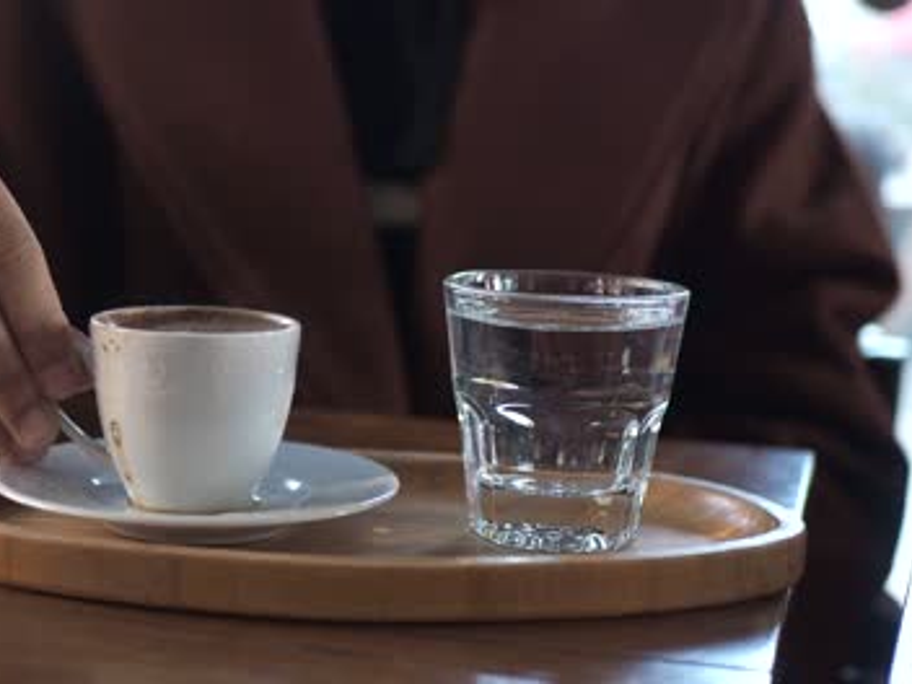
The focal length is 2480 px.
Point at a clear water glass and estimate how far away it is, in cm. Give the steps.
Position in the image: (560, 400)
Edges: (550, 550), (568, 273)
Apparent size = sqrt((568 - 550)^2 + (550 - 273)^2) = 278 px
True size: about 8.5 cm
Depth = focal length * true size / apparent size = 2480 * 8.5 / 278 = 75.8 cm
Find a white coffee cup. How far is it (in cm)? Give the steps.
Position in the image: (193, 400)
Edges: (151, 509), (226, 309)
Apparent size = sqrt((226 - 151)^2 + (509 - 309)^2) = 214 px
True size: about 6.4 cm
Depth = focal length * true size / apparent size = 2480 * 6.4 / 214 = 74.2 cm
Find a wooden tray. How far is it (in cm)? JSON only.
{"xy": [374, 553], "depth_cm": 74.5}
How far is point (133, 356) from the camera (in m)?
0.74
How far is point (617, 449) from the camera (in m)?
0.77
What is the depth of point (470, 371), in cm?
76.9
